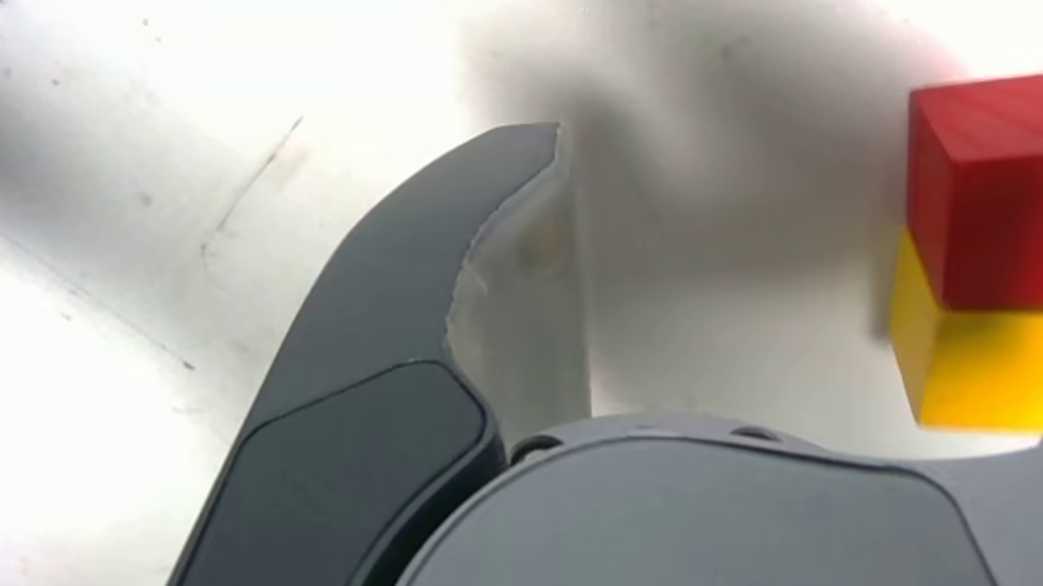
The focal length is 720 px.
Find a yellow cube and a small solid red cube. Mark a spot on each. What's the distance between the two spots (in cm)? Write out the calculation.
Yellow cube: pixel (986, 370), depth: about 17.5 cm
Small solid red cube: pixel (1032, 169), depth: about 14.9 cm
Offset in the image plane: about 4.9 cm
Depth offset = 17.5 - 14.9 = 2.6 cm
Total distance = sqrt(offset in the image plane^2 + depth offset^2) = sqrt(4.9^2 + 2.6^2) = 5.5 cm
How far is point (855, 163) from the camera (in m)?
0.195
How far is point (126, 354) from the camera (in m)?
0.292
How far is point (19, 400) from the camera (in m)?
0.323
